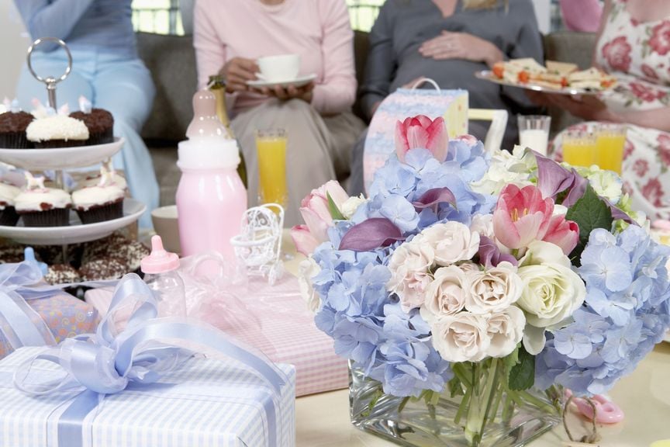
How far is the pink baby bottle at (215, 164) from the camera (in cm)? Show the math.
Edges: (208, 90), (208, 252)
True size ≈ 20.9 cm
Size in pixels = 252 - 90 = 162 px
Focal length ≈ 1370 px
Distance from the camera = focal length * true size / size in pixels = 1370 * 20.9 / 162 = 176.7 cm
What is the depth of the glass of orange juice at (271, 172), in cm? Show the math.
Edges: (270, 129), (271, 203)
True size ≈ 11.8 cm
Size in pixels = sqrt((271 - 270)^2 + (203 - 129)^2) = 74 px
Distance from the camera = focal length * true size / size in pixels = 1370 * 11.8 / 74 = 218.5 cm
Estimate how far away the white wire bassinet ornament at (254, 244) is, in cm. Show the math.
Edges: (274, 203), (271, 284)
True size ≈ 10.4 cm
Size in pixels = sqrt((274 - 271)^2 + (284 - 203)^2) = 81 px
Distance from the camera = focal length * true size / size in pixels = 1370 * 10.4 / 81 = 175.9 cm
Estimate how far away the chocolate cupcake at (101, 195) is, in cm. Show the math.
Edges: (77, 215), (124, 189)
True size ≈ 6.8 cm
Size in pixels = sqrt((124 - 77)^2 + (215 - 189)^2) = 54 px
Distance from the camera = focal length * true size / size in pixels = 1370 * 6.8 / 54 = 172.5 cm
